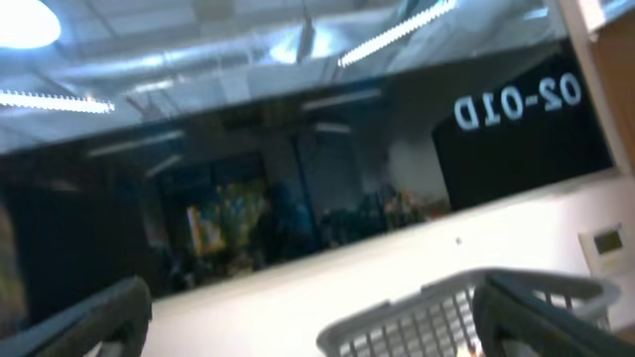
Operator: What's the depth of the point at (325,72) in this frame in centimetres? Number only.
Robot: 89.2
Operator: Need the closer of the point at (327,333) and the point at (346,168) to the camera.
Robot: point at (327,333)
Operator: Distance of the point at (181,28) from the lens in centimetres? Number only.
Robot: 83.7
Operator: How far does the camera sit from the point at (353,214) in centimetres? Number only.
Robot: 85.1
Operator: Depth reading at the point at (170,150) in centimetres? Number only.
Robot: 81.3
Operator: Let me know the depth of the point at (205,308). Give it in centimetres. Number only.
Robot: 72.4
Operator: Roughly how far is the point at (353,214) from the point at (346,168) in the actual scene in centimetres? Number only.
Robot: 12.5
